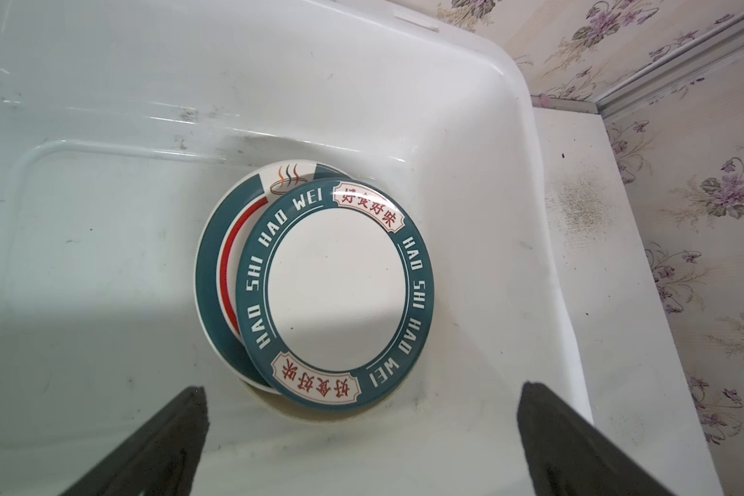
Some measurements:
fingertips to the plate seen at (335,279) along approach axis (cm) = 17.9
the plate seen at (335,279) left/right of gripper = left
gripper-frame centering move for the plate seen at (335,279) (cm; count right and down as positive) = -2.9, 9.2
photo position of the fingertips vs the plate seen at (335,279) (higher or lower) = lower
